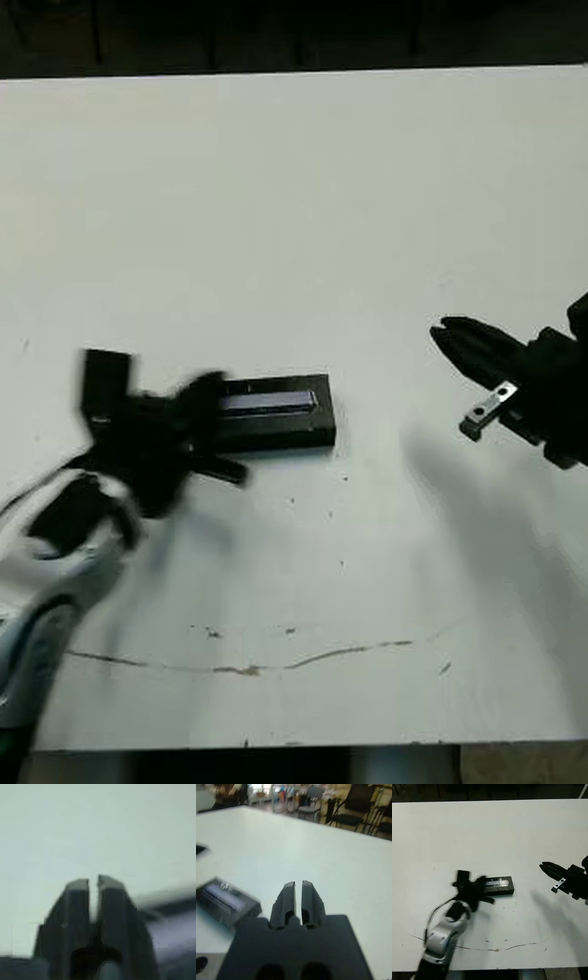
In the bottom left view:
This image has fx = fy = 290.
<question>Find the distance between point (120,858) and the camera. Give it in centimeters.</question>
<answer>Approximately 20.2 centimeters.</answer>
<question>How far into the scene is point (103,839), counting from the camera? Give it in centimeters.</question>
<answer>Approximately 21.1 centimeters.</answer>
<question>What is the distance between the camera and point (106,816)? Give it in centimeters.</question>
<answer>Approximately 23.3 centimeters.</answer>
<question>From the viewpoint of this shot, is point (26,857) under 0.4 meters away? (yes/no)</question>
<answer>Yes.</answer>
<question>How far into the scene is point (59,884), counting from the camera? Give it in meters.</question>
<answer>Approximately 0.170 meters.</answer>
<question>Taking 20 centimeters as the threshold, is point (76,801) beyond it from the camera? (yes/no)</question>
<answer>Yes.</answer>
